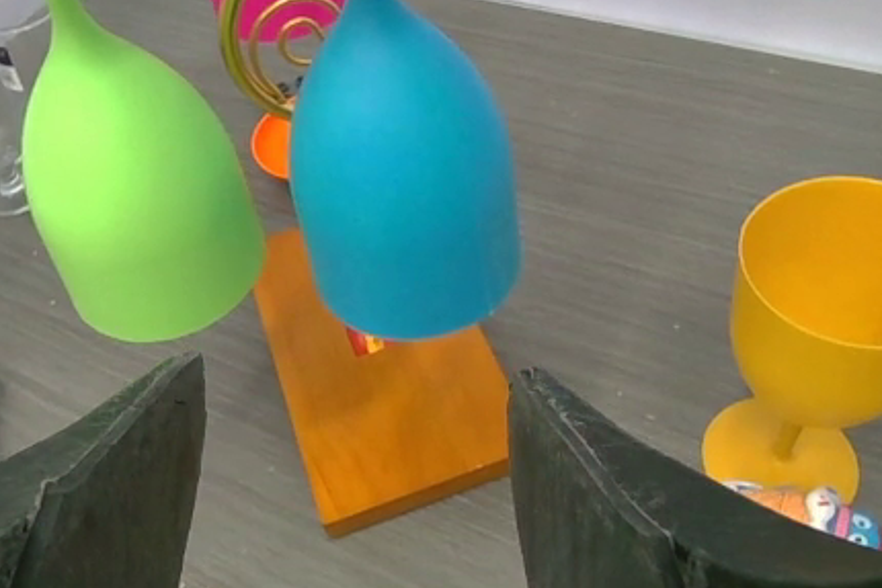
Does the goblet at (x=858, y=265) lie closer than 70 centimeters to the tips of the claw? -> Yes
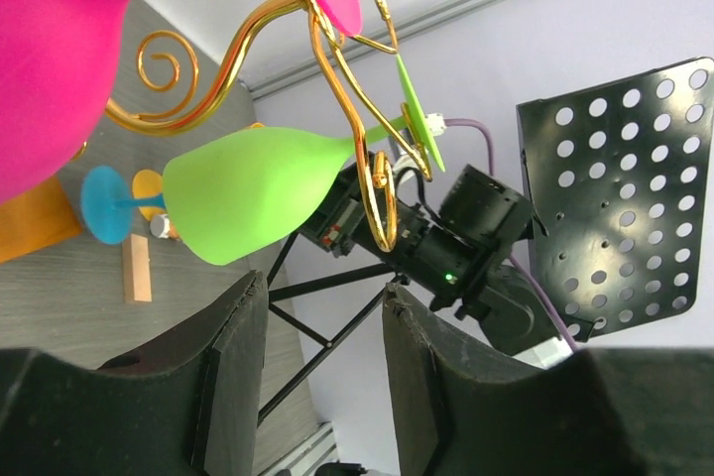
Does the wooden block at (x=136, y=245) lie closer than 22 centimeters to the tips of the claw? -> No
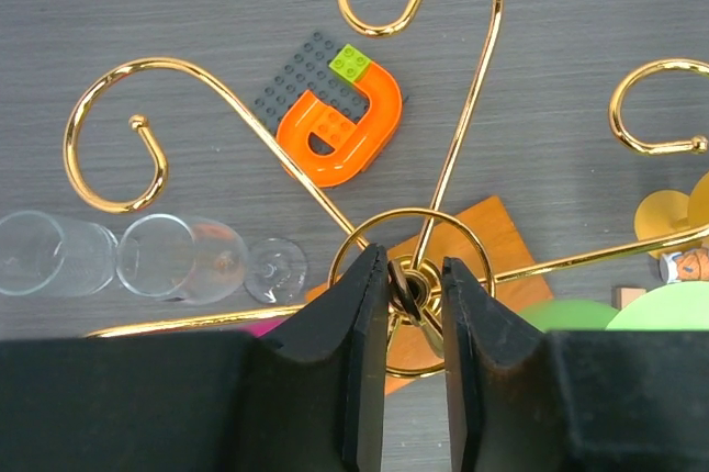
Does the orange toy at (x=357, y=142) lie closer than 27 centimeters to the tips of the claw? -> No
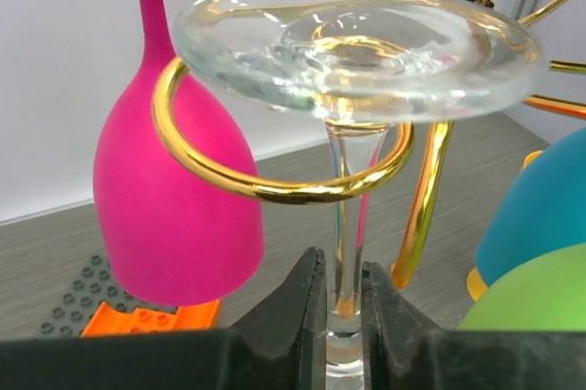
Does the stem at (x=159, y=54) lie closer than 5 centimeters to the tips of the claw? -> No
